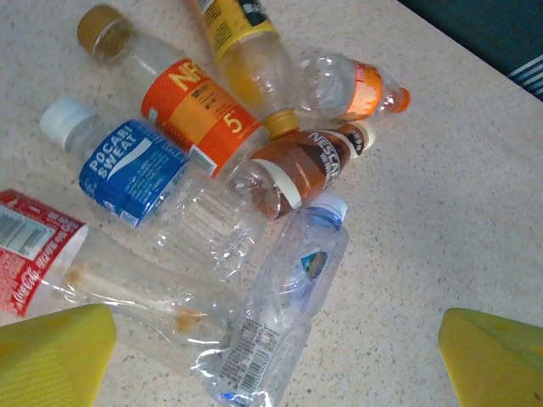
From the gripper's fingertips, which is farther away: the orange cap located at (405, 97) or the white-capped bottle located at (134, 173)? orange cap
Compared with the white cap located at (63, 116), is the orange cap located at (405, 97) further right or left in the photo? right
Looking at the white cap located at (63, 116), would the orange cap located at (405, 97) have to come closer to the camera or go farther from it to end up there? closer
